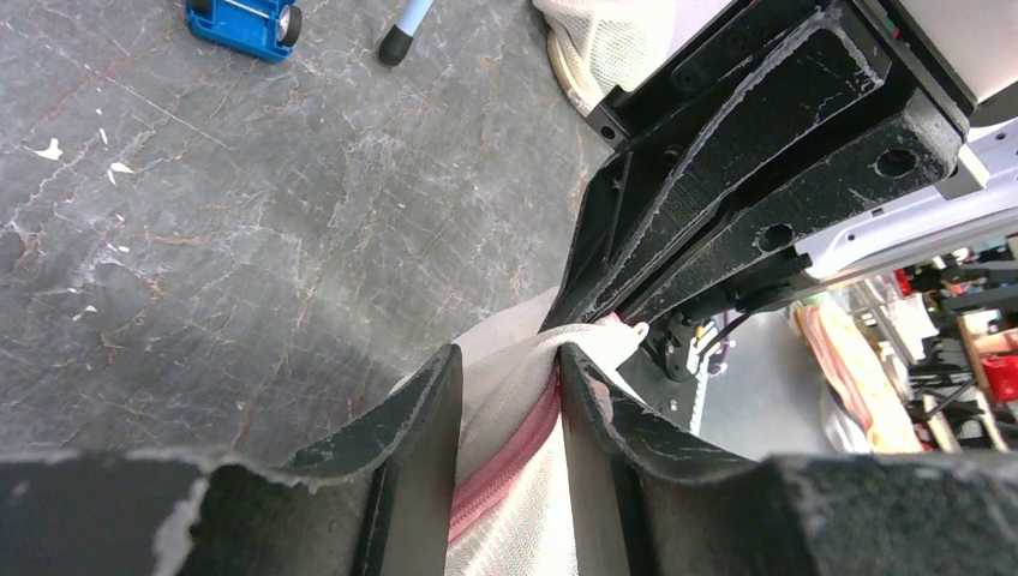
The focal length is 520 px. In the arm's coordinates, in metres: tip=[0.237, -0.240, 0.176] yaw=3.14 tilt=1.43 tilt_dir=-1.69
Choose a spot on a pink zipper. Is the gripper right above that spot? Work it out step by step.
Pink zipper: pixel (481, 491)
Spot straight below the gripper: (510, 354)
Offset right in the image: about 0.000 m
Offset up in the image: about -0.036 m
Image right, in the arm's axes = (cos(yaw), sin(yaw)) = (cos(3.14), sin(3.14)) = (-1.000, 0.002)
Image up, in the arm's axes = (-sin(yaw), cos(yaw)) = (-0.002, -1.000)
Move = offset right * image right + offset up * image up = 0.000 * (-1.000, 0.002) + (-0.036) * (-0.002, -1.000) = (0.000, 0.036) m
Goal = tip + move = (0.237, -0.240) + (0.000, 0.036) = (0.237, -0.204) m
Distance to move = sqrt(0.000^2 + 0.036^2) = 0.036 m
Lined up (within 0.02 m)? 0.036 >= 0.02, so no
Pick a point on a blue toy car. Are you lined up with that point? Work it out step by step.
Blue toy car: pixel (252, 24)
Spot straight below the gripper: (510, 354)
Offset right in the image: about -0.084 m
Offset up in the image: about 0.234 m
Image right, in the arm's axes = (cos(yaw), sin(yaw)) = (cos(3.14), sin(3.14)) = (-1.000, 0.002)
Image up, in the arm's axes = (-sin(yaw), cos(yaw)) = (-0.002, -1.000)
Move = offset right * image right + offset up * image up = -0.084 * (-1.000, 0.002) + 0.234 * (-0.002, -1.000) = (0.084, -0.234) m
Goal = tip + move = (0.237, -0.240) + (0.084, -0.234) = (0.321, -0.474) m
Distance to move = sqrt(0.084^2 + (-0.234)^2) = 0.249 m
Lined up (within 0.02 m)? 0.249 >= 0.02, so no
